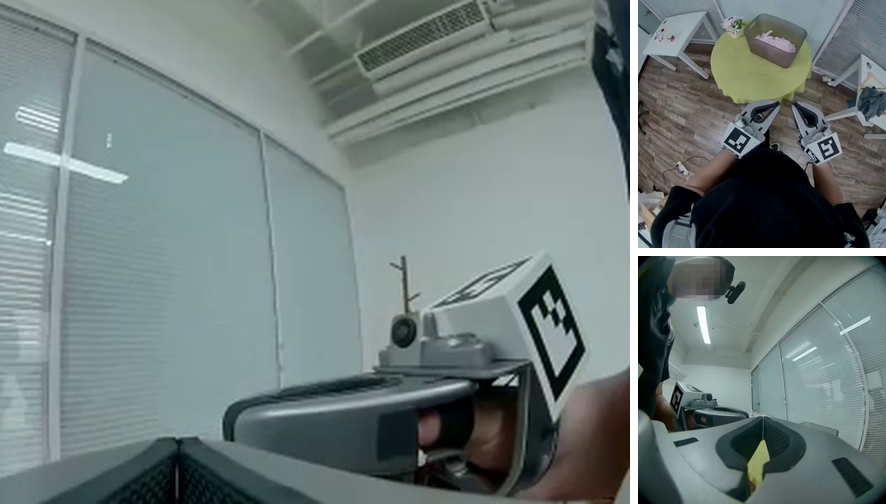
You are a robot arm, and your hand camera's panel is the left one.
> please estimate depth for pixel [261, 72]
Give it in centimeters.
203 cm.
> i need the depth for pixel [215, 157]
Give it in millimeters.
1467 mm.
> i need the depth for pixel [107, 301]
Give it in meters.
0.87 m.
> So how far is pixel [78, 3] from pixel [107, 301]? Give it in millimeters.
1220 mm.
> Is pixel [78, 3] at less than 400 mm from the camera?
Nope.
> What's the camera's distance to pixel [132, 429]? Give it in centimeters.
84 cm.
